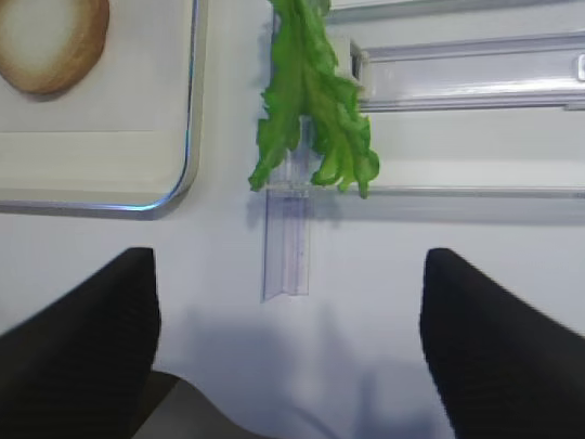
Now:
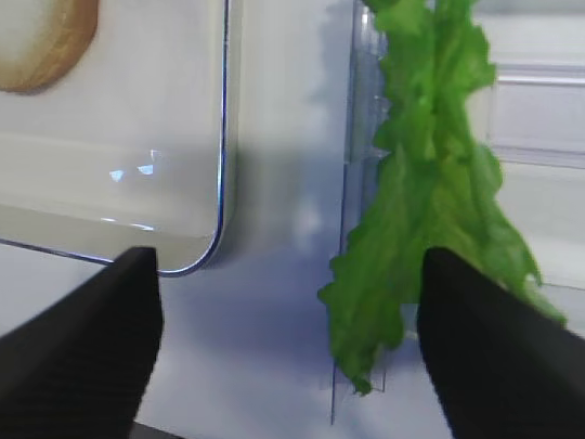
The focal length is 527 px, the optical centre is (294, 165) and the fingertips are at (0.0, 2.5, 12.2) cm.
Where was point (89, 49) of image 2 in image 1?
[96, 64]
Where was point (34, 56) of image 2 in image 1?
[56, 64]
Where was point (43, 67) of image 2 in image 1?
[62, 72]
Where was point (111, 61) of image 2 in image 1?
[112, 70]
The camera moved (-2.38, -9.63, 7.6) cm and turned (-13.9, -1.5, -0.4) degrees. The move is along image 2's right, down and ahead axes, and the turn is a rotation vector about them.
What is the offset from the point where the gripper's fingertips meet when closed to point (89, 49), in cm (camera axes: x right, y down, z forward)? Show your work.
Match in image 1: (96, 64)
Lens distortion: small
With the camera's turn undone = (96, 64) rotated by (13.9, 1.5, 0.4) degrees = (98, -78)
Parallax in y = -78 - 49 = -127 px
Pixels from centre = -78 - 165 = -243 px
Depth = (focal length * move down - pixels from centre * move ahead) / parallax = (527 * (-9.63) - (-243) * 7.6) / (-127) = (-5075.01 - (-1846.8)) / (-127) = -3228.21 / (-127) = 25.4 cm
Right of the camera = (x - centre x) * depth / focal length = (89 - 294) * 25.4 / 527 = -9.9 cm
Down from the camera = (y - centre y) * depth / focal length = (49 - 165) * 25.4 / 527 = -5.6 cm
From the fingertips = (right, down, depth) - fingertips = (-9.9, -5.6, 25.4) - (0.0, 2.5, 12.2) = (-9.9, -8.1, 13.2) cm
Between the fingers? no
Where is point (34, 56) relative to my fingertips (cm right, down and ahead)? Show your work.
Match in image 1: (56, 64)
Lens distortion: small
With the camera's turn undone = (56, 64) rotated by (13.9, 1.5, 0.4) degrees = (55, -78)
Parallax in y = -78 - 56 = -134 px
Pixels from centre = -78 - 165 = -243 px
Depth = (focal length * move down - pixels from centre * move ahead) / parallax = (527 * (-9.63) - (-243) * 7.6) / (-134) = (-5075.01 - (-1846.8)) / (-134) = -3228.21 / (-134) = 24.1 cm
Right of the camera = (x - centre x) * depth / focal length = (34 - 294) * 24.1 / 527 = -11.9 cm
Down from the camera = (y - centre y) * depth / focal length = (56 - 165) * 24.1 / 527 = -5.0 cm
From the fingertips = (right, down, depth) - fingertips = (-11.9, -5.0, 24.1) - (0.0, 2.5, 12.2) = (-11.9, -7.5, 11.9) cm
Between the fingers? no
